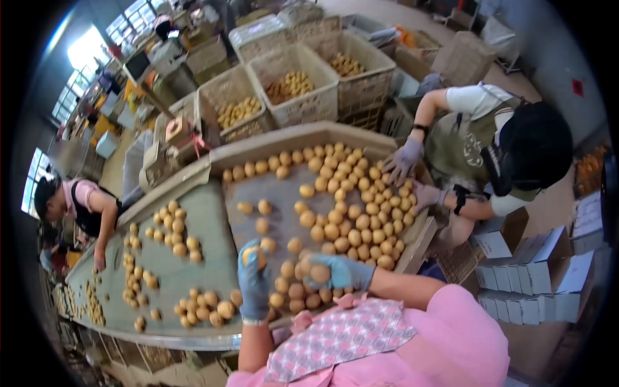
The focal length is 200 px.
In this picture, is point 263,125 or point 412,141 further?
point 263,125

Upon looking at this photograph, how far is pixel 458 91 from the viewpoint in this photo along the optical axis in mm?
434

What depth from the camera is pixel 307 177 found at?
0.666 metres

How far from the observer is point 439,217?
2.516 ft

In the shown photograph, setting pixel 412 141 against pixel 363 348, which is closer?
pixel 363 348

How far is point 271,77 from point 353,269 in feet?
3.978

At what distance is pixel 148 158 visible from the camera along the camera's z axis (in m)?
0.503

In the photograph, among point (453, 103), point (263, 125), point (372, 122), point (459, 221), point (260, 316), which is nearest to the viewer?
point (260, 316)

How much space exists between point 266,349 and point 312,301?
0.198 metres

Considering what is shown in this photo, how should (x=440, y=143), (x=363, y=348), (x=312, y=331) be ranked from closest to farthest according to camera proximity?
(x=363, y=348)
(x=312, y=331)
(x=440, y=143)

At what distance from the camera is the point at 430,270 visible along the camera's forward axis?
0.960 meters

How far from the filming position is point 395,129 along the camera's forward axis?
1090 millimetres

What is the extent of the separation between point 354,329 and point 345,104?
1.031m

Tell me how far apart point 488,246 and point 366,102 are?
122.1 cm

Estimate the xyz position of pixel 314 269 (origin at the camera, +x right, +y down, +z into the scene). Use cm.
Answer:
(-0.2, 17.5, 45.6)

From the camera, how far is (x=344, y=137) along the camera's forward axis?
0.679m

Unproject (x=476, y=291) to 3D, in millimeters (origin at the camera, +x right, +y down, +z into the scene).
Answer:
(1393, 821, 1144)

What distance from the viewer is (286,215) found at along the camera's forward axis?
624 mm

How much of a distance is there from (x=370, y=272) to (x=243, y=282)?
281 mm

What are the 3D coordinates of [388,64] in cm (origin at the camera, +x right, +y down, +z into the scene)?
(37.6, -68.4, 80.0)

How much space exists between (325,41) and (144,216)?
1388mm

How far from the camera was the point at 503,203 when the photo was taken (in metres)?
0.444

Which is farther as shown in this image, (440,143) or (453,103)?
(440,143)
